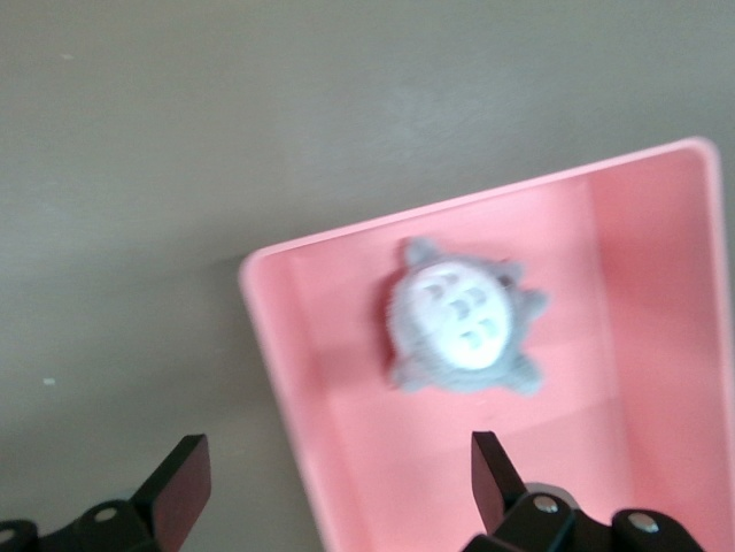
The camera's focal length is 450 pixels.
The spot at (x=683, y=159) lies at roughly 9.1 inches from the camera.
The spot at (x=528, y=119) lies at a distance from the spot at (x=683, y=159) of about 4.1 inches.
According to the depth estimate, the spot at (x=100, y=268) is 11.9 inches from the camera.
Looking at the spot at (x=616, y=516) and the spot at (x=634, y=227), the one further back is the spot at (x=634, y=227).
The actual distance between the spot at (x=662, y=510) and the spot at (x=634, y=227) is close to 8.8 inches.
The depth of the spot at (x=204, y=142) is 11.5 inches.
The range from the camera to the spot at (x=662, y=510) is 13.2 inches.
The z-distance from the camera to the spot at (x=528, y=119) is 12.0 inches.
